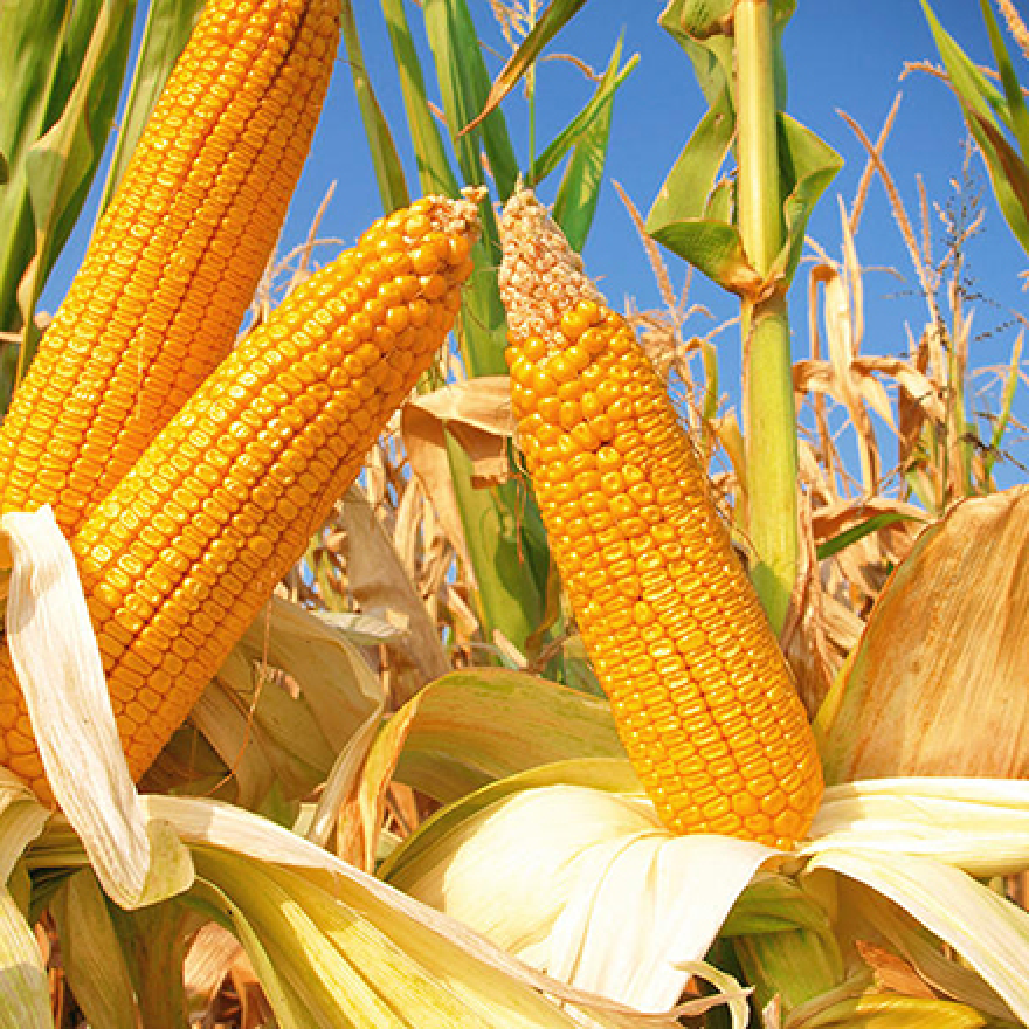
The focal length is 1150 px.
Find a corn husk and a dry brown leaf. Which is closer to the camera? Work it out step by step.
Corn husk: pixel (83, 719), depth ≈ 29.3 cm
Dry brown leaf: pixel (969, 653), depth ≈ 36.3 cm
Compare the depths: 29.3 < 36.3
Closer: corn husk
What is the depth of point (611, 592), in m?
0.35
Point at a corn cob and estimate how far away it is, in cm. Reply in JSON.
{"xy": [648, 557], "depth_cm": 34.3}
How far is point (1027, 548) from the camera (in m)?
0.36
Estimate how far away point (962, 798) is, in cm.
35.5
